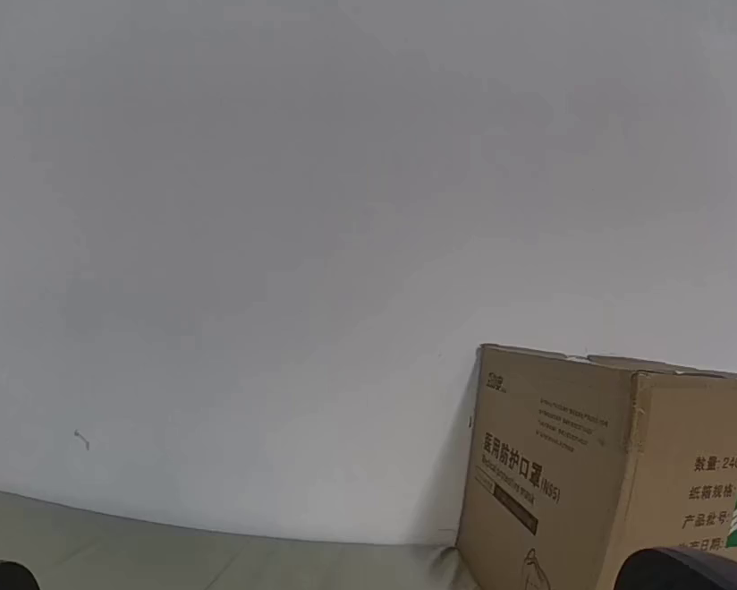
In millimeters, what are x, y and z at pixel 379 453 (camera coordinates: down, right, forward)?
(365, 28, 1137)

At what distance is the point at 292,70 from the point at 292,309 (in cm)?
57.9

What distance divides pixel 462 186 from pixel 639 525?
0.84 meters

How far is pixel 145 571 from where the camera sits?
2.654 ft

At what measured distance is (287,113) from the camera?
45.15 inches

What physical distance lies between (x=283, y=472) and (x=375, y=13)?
1.15 metres

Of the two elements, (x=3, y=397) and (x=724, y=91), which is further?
(x=724, y=91)

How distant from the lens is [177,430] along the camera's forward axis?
3.565ft

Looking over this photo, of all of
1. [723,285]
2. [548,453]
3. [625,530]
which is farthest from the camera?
[723,285]

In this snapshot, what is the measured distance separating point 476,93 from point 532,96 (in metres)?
0.15

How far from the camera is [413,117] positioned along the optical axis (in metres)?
1.18

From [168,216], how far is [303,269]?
0.34 meters

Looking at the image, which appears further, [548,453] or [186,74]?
[186,74]

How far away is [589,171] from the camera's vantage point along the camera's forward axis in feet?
3.99

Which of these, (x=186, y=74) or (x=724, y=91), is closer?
(x=186, y=74)

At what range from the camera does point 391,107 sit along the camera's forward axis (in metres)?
1.17

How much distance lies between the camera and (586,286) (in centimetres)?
120.6

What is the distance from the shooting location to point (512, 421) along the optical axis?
3.123 feet

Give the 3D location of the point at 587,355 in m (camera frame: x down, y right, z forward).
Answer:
(0.150, 0.551, 1.202)

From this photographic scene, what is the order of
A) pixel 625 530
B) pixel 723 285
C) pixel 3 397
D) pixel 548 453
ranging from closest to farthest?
pixel 625 530
pixel 548 453
pixel 3 397
pixel 723 285

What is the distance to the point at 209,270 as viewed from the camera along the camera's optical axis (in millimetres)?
1114

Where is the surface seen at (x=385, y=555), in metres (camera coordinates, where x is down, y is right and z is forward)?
(0.587, 0.045, 1.052)

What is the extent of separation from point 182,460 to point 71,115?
0.90m
